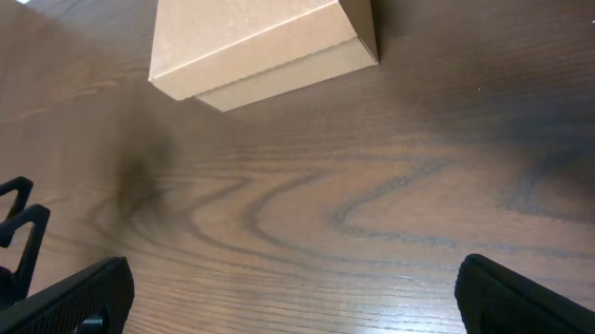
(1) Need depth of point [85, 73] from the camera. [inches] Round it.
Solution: 24
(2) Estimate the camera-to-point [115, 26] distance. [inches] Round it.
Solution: 23
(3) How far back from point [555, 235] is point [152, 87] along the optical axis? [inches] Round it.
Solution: 11
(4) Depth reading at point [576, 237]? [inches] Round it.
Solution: 9
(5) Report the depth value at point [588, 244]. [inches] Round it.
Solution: 9
